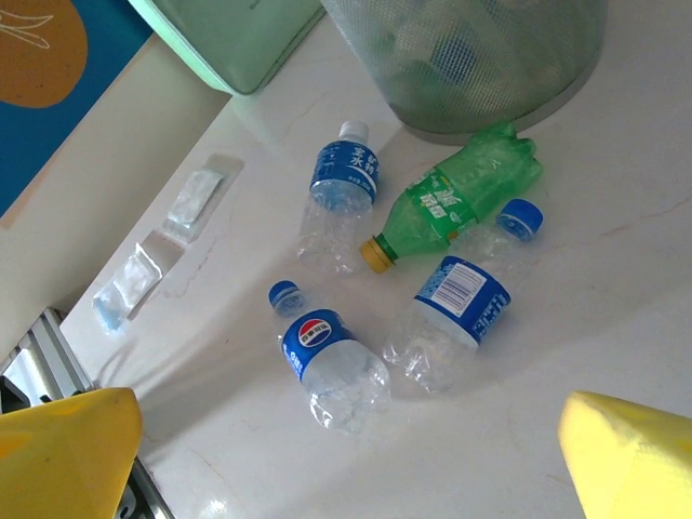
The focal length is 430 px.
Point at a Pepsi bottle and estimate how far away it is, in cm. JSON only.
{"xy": [324, 362], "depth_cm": 30.9}
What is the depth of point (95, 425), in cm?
8.0
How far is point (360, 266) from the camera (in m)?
0.401
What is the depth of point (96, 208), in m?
0.659
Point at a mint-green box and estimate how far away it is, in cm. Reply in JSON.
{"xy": [238, 32], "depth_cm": 58.3}
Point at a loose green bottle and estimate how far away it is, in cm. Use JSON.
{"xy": [454, 195], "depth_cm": 32.8}
